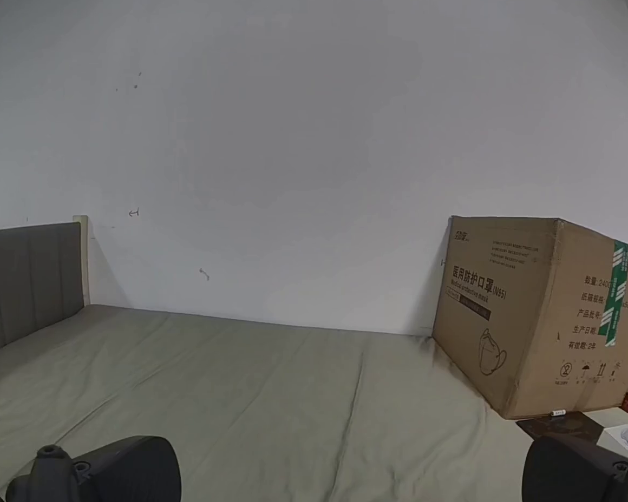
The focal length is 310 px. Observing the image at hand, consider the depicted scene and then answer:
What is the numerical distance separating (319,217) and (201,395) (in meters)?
0.726

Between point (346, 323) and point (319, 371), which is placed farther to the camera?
point (346, 323)

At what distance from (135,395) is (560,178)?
169.8cm

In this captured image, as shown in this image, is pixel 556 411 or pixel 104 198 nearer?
pixel 556 411

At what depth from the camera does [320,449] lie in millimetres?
466

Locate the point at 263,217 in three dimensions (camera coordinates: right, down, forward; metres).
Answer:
(-0.183, -0.125, 1.121)

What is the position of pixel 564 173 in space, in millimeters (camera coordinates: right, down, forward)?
(1103, -400, 1059)

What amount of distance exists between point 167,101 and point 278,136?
496 mm

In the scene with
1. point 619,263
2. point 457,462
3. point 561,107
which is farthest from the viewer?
point 561,107

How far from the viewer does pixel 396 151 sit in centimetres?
109.1

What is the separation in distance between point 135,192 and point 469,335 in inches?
52.28

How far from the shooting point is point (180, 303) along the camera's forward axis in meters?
1.149

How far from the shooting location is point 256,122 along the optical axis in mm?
1089

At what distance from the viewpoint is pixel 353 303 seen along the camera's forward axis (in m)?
1.147

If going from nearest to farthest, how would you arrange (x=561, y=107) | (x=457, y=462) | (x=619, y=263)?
(x=457, y=462) < (x=619, y=263) < (x=561, y=107)

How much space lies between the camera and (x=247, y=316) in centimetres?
115.3

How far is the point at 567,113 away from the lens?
102.1cm

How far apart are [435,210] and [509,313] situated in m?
0.552

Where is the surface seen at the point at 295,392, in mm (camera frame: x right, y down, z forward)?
(-48, 323, 655)

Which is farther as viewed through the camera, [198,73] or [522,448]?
[198,73]

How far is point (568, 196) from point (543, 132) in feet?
1.025

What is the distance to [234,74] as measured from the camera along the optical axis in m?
1.069

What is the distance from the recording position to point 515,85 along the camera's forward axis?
102.4 cm
